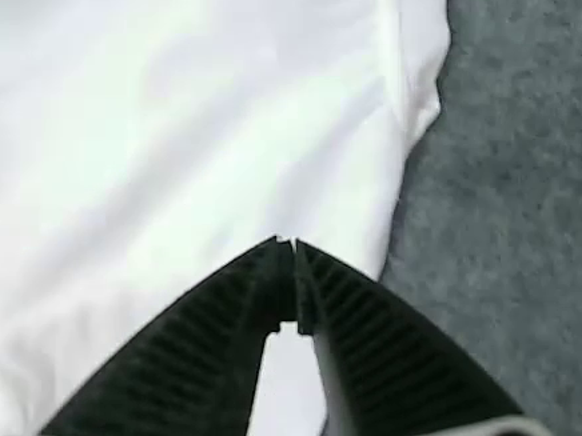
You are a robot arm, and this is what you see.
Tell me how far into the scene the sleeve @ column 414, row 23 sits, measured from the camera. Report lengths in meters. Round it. Approximately 0.22 m.
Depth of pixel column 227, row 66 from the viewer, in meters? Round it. Approximately 0.22 m.
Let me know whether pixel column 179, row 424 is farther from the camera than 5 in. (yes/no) No.
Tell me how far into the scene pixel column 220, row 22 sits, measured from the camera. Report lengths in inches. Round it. Approximately 9 in.
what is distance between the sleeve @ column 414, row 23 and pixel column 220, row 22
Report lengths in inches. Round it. Approximately 3 in.
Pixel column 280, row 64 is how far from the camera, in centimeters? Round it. Approximately 22 cm.
